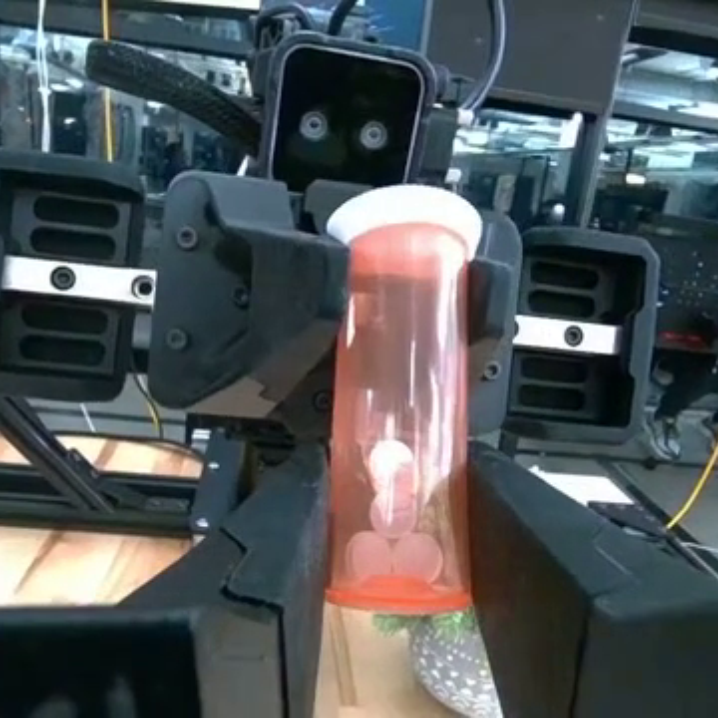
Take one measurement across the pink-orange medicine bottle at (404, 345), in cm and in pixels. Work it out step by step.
Physical size ≈ 6.7 cm
Endpoints: (404, 186), (404, 613)
Size in pixels = 613 − 186 = 427 px
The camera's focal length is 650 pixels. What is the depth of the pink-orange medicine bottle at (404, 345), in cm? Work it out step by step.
Depth = focal length × physical size / size in pixels = 650 × 6.7 / 427 = 10.2 cm
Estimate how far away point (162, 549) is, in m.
0.515
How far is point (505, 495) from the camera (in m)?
0.083
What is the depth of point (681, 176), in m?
3.671
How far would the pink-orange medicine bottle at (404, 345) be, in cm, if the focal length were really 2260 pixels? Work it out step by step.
Depth = focal length × physical size / size in pixels = 2260 × 6.7 / 427 = 35.5 cm
